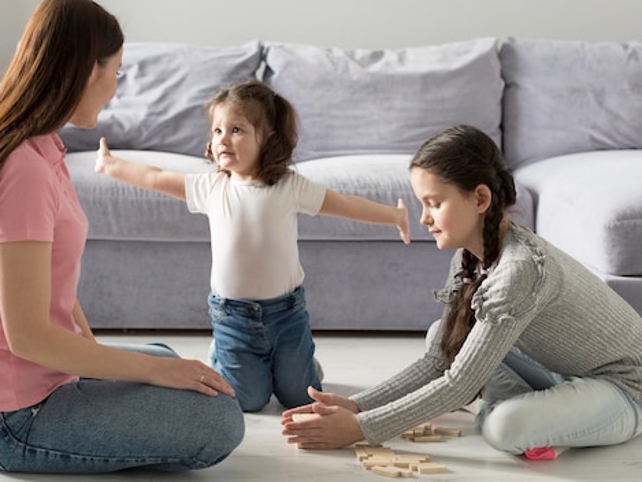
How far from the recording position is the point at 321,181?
316 centimetres

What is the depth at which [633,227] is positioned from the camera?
2.55 metres

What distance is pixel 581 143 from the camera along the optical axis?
3682 millimetres

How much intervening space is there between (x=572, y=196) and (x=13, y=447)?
1.52 metres

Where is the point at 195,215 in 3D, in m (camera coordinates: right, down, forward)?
(-0.33, -0.07, 3.10)

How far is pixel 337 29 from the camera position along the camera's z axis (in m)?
4.20

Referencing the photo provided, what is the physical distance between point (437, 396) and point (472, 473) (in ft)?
0.48

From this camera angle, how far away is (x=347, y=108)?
368cm

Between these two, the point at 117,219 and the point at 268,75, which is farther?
the point at 268,75

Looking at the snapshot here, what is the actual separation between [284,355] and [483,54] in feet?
5.38

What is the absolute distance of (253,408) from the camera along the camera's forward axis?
2.47 metres

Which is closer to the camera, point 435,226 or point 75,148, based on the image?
point 435,226

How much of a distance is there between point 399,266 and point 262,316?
2.63 ft

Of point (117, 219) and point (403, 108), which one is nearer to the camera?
point (117, 219)

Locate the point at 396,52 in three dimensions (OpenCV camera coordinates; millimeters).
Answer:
(243, -608, 3845)

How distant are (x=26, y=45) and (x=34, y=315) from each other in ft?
1.40

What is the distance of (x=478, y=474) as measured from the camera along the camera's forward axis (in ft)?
6.77

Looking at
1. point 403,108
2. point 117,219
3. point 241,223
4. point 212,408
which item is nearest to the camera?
point 212,408

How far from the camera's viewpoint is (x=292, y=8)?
4190 millimetres

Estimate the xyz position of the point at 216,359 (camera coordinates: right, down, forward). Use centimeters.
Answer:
(-22, 25, 252)

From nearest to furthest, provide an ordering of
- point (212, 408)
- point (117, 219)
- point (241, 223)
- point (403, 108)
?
point (212, 408) < point (241, 223) < point (117, 219) < point (403, 108)

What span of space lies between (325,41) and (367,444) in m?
2.29

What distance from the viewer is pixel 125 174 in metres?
2.63
